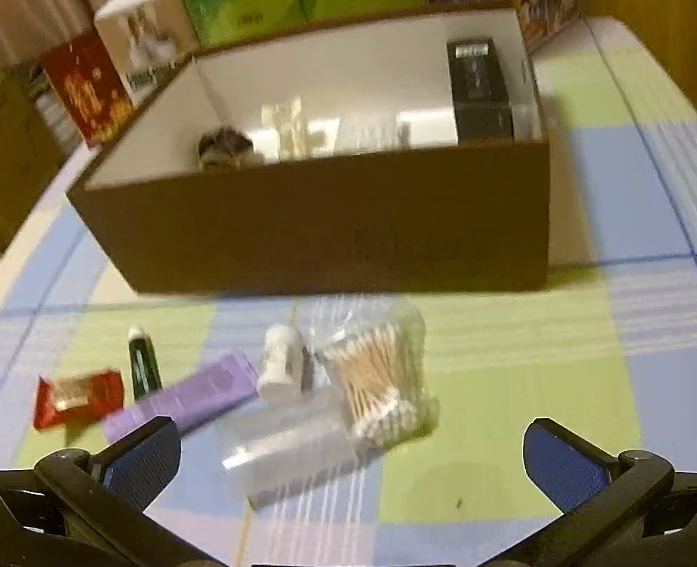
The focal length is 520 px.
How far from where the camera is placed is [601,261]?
0.341 m

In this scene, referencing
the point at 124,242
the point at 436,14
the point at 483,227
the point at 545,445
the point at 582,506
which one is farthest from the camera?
the point at 436,14

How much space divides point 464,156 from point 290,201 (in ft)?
0.360

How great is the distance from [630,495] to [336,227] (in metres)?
0.273

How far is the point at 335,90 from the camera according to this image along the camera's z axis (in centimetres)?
51.7

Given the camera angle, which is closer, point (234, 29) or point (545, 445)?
point (545, 445)

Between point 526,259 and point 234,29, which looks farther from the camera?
point 234,29

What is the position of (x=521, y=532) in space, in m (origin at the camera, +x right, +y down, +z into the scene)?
(0.088, 0.126, 0.236)

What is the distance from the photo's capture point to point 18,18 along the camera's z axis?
1425mm

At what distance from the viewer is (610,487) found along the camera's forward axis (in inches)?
2.91

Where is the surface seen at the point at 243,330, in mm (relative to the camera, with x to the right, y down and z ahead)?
(-78, 35, 385)

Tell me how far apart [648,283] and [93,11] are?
172.3cm

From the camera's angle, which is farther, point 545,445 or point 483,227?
point 483,227

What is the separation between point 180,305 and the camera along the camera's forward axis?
42.0cm

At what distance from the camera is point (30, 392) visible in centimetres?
39.4

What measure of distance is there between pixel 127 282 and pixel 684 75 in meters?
0.814

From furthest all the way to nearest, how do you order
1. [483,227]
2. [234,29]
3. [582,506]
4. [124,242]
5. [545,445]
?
[234,29]
[124,242]
[483,227]
[545,445]
[582,506]

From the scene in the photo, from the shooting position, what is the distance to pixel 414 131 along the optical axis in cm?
49.8

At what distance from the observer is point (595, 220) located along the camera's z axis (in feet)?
1.200

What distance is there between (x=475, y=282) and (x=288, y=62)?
0.313 meters

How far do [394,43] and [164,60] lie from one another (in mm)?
304

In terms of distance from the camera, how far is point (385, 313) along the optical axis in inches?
13.97

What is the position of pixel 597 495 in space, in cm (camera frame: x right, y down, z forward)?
(4.0, 3.4, 7.2)
